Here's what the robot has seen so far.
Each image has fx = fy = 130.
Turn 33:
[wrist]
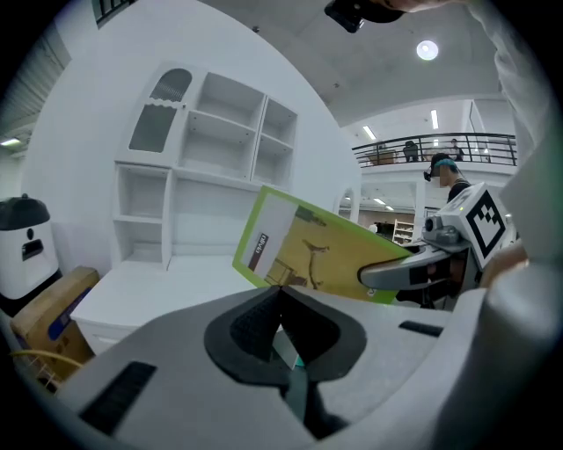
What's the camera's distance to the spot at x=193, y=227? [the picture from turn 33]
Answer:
78.8 cm
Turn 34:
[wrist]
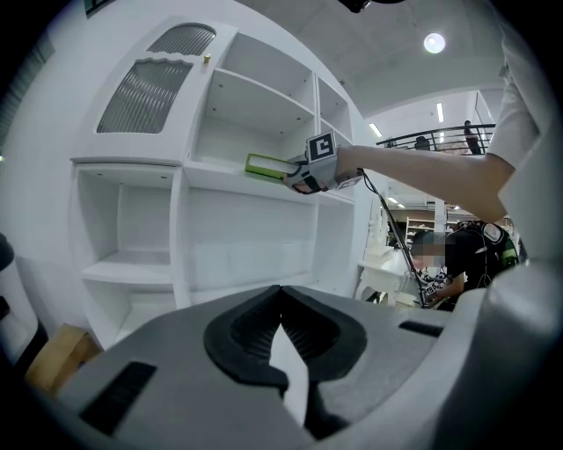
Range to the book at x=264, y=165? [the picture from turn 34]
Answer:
30.0 cm
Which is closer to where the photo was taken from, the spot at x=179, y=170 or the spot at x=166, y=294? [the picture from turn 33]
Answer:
the spot at x=166, y=294
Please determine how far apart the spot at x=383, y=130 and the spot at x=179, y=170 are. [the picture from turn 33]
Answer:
599.0 cm
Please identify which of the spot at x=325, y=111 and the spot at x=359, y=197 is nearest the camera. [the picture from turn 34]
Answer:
the spot at x=325, y=111
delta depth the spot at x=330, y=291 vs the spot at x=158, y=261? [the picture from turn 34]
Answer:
33.0 cm
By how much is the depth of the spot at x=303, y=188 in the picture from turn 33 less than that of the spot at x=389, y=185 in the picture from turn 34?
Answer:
212.2 cm
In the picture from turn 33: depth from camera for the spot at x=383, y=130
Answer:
349.6 cm
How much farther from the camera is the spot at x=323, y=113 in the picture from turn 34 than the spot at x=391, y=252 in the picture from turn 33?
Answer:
56.3 cm
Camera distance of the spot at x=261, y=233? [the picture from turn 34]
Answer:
62.3 cm
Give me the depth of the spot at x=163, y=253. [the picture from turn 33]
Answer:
52.4 cm
